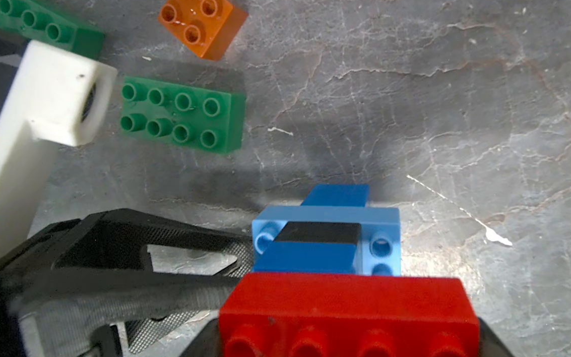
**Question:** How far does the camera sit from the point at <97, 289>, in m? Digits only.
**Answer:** 0.123

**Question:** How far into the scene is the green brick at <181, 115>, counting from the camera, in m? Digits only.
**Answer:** 0.197

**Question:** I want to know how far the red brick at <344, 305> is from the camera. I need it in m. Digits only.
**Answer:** 0.087

